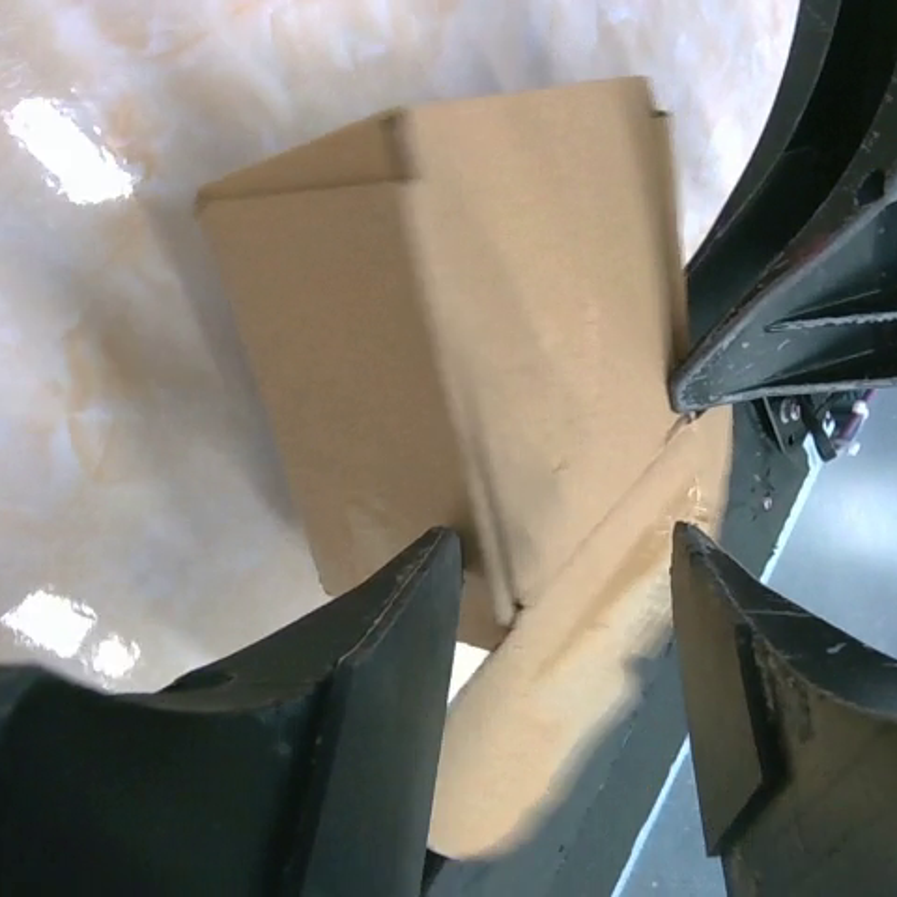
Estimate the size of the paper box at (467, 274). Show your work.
Real size ≈ 10.6 cm
Endpoints: (413, 108), (564, 564)
Apparent size = √((564 - 413)² + (564 - 108)²) = 480 px
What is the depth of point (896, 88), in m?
0.18
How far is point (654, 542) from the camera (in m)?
0.22
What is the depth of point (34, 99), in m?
0.14
